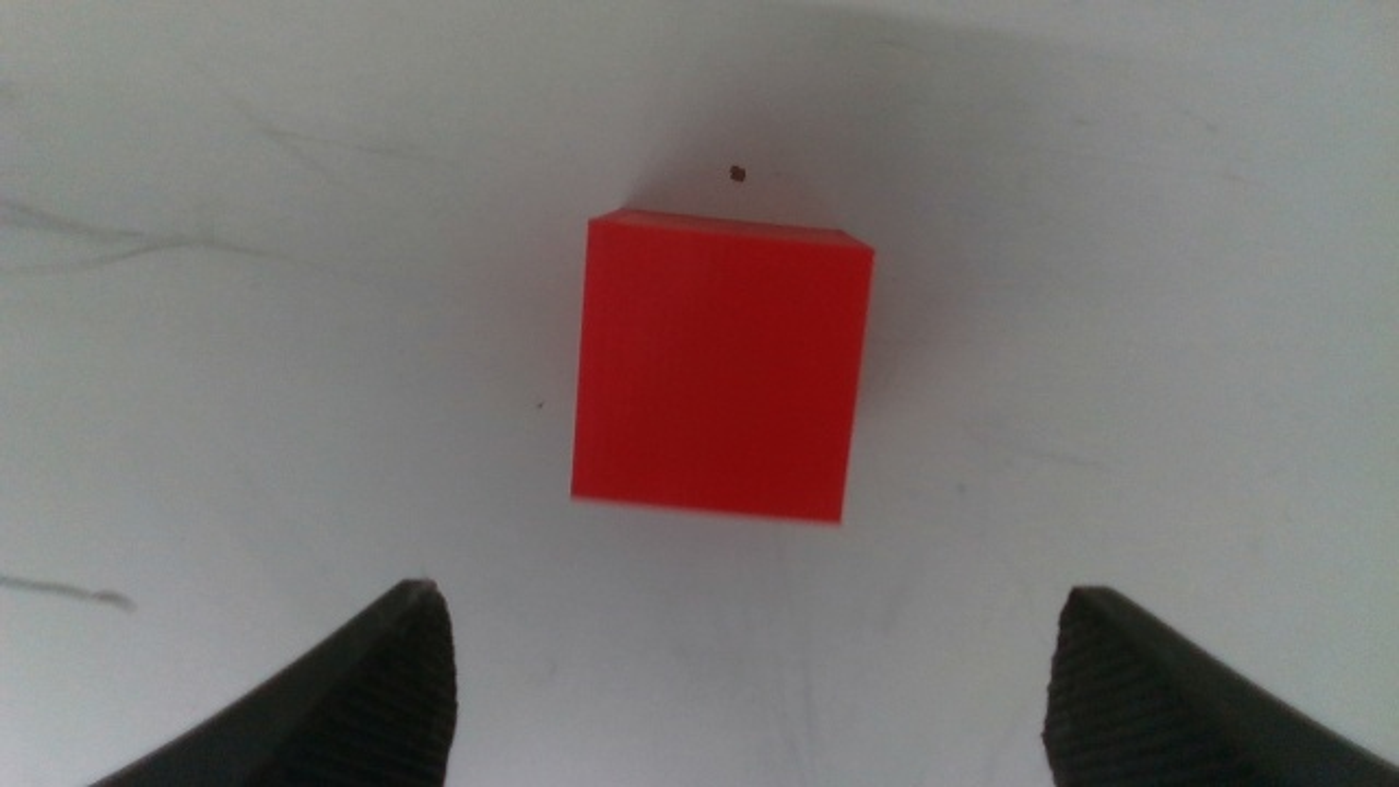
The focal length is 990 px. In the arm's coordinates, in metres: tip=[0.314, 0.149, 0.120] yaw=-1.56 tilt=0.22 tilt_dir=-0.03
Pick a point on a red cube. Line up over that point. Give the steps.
Red cube: pixel (726, 302)
Spot straight below the gripper: (721, 482)
Offset right in the picture ≈ -0.001 m
Offset up in the picture ≈ 0.042 m
Picture right, in the arm's axes = (cos(yaw), sin(yaw)) = (cos(-1.56), sin(-1.56)) = (0.011, -1.000)
Picture up, in the arm's axes = (-sin(yaw), cos(yaw)) = (1.000, 0.011)
Move = offset right × picture right + offset up × picture up = -0.001 × (0.011, -1.000) + 0.042 × (1.000, 0.011) = (0.042, 0.001) m
Goal = tip + move = (0.314, 0.149) + (0.042, 0.001) = (0.356, 0.150) m
Length of the move = √(0.042² + 0.001²) = 0.042 m
Lined up before moving (within 0.02 m)? 0.042 ≥ 0.02, so no
